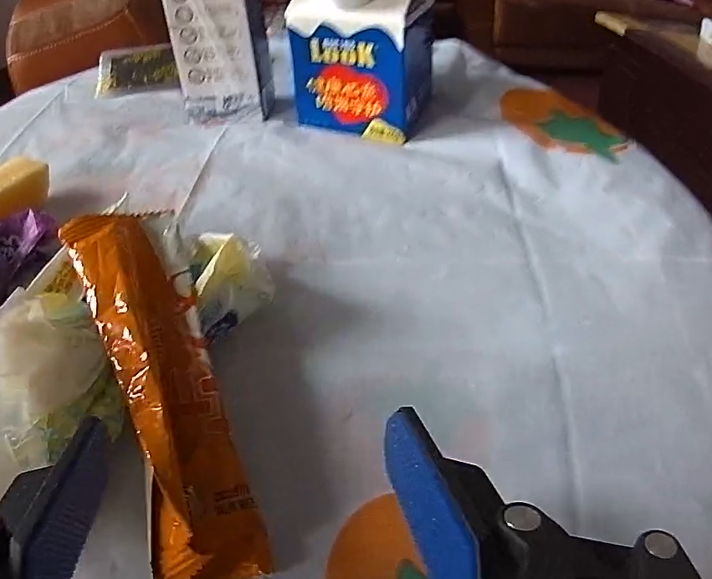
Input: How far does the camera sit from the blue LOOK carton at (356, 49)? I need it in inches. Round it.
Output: About 11 inches from the camera.
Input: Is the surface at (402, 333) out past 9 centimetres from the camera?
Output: Yep
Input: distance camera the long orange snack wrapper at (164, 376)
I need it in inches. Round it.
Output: About 6 inches.
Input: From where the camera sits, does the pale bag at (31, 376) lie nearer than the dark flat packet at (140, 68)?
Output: Yep
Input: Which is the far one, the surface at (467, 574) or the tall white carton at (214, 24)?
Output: That would be the tall white carton at (214, 24).
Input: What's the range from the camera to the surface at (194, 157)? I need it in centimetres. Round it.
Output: I'd say 29 centimetres.
